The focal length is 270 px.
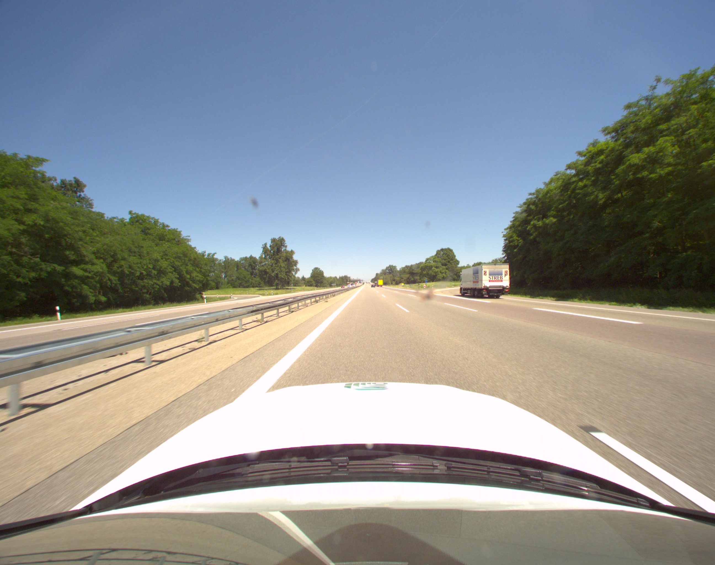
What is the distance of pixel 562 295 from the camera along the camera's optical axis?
25.1 metres

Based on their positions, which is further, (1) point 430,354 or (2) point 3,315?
(2) point 3,315

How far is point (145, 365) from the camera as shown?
5360 millimetres

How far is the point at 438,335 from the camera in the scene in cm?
779

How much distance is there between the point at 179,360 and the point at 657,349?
410 inches

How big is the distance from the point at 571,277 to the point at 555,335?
28371 mm

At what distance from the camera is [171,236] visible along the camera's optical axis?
45.3m

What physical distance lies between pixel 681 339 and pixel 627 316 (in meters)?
6.14

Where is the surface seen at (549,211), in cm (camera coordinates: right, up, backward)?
(2480, 912, -3554)

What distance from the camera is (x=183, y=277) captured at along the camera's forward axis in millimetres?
44373

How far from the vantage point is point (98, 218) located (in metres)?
35.0

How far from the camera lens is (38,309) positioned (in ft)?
83.4

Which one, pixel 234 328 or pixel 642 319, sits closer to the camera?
pixel 234 328

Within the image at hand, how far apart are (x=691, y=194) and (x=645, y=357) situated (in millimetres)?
23925

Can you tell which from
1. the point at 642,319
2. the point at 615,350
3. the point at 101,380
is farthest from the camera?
the point at 642,319

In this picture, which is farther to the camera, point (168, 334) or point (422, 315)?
point (422, 315)

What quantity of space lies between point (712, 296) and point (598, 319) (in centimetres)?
1076

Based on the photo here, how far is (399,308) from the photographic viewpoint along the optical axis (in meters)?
17.0

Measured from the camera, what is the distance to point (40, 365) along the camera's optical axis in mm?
3322

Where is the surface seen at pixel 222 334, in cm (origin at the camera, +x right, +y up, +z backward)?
(-458, -172, -873)

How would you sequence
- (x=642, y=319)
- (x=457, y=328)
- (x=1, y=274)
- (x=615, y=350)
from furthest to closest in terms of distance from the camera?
(x=1, y=274) → (x=642, y=319) → (x=457, y=328) → (x=615, y=350)

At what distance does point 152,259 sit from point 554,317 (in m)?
45.2

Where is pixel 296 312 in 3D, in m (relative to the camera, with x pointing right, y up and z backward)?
(-3.77, -1.79, -15.17)
